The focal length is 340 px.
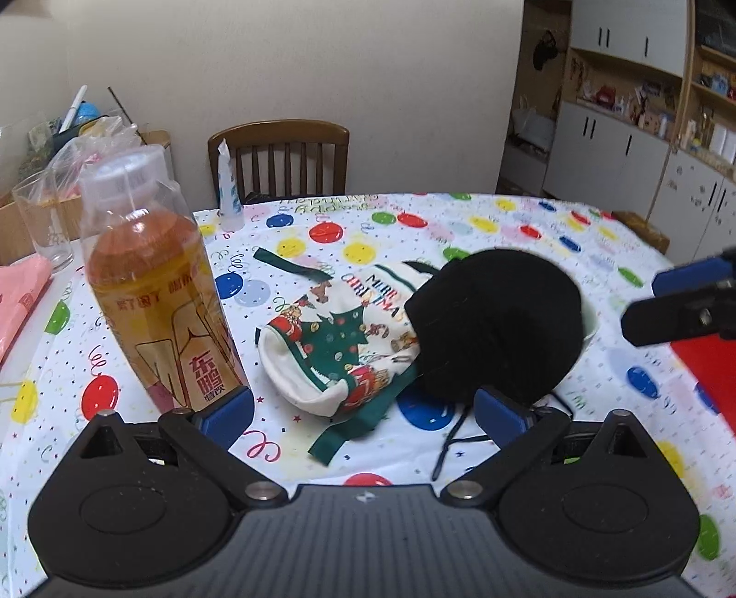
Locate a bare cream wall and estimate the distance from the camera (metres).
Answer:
(322, 68), 0.884 metres

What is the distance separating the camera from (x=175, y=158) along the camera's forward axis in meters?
0.91

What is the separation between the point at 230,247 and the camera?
15.69 inches

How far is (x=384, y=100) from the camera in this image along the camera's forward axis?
3.311 feet

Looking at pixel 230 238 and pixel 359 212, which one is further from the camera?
pixel 359 212

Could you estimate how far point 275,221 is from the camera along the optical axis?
0.45 metres

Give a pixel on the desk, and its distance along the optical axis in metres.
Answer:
(506,220), 0.510 metres

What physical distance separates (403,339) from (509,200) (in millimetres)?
456

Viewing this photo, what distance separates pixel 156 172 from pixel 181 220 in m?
0.03

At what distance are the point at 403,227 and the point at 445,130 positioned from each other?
2.993ft

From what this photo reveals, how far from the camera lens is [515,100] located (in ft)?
8.18

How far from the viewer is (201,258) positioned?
152mm

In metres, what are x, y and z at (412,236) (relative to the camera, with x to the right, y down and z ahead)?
(0.062, -0.092, 0.441)

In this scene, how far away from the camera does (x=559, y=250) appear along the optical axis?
0.45 m

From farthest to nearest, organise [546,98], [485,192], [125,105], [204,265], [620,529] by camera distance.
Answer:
[546,98] > [485,192] > [125,105] > [204,265] > [620,529]

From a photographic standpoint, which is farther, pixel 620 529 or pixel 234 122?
pixel 234 122

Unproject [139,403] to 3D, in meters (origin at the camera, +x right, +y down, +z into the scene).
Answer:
(-0.180, 0.077, 0.223)

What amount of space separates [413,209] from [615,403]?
384 mm

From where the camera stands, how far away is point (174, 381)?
0.16 metres
